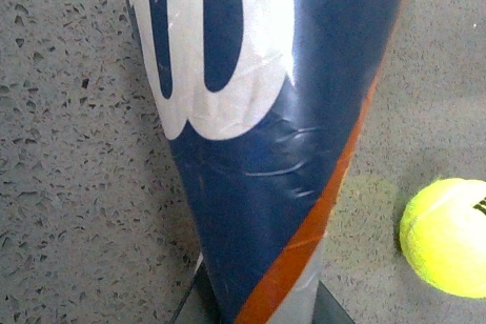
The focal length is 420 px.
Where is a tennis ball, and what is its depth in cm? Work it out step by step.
Location: (466, 235)
Endpoints: (467, 180), (467, 297)
Size in pixels = 297 - 180 = 117 px
True size ≈ 6.4 cm
Depth = focal length * true size / size in pixels = 420 * 6.4 / 117 = 23.0 cm
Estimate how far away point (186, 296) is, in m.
0.08
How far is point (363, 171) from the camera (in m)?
0.23
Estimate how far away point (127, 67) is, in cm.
13.8
